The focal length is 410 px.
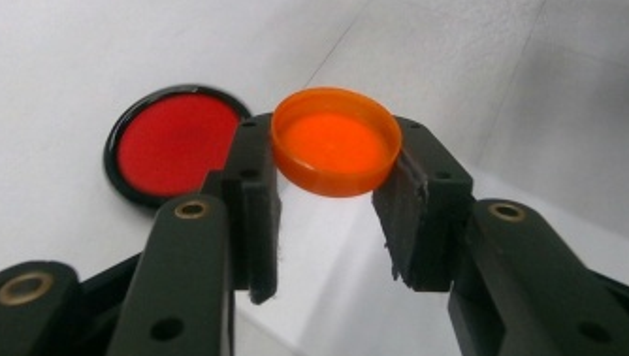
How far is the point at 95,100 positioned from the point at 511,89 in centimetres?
21.4

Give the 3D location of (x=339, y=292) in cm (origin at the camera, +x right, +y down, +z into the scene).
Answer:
(1.0, 4.4, 15.6)

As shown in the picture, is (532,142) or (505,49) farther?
(505,49)

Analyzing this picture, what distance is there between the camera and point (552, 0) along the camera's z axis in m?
0.25

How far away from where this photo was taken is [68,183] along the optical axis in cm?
18.4

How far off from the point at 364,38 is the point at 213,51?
85mm

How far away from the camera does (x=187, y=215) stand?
7.0 cm

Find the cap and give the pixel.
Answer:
(334, 142)

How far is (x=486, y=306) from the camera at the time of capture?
0.213 feet

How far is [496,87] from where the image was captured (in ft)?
0.69

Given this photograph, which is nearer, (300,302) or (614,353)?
(614,353)

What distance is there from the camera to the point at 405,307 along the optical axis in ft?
0.50

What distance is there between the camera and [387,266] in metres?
0.16

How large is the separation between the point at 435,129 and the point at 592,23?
124mm

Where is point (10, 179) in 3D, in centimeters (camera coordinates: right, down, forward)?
(-14.3, 0.1, 18.5)

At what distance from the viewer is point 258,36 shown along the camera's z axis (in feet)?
0.77

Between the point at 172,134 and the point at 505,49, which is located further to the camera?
the point at 505,49

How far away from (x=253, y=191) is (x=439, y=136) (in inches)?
5.62
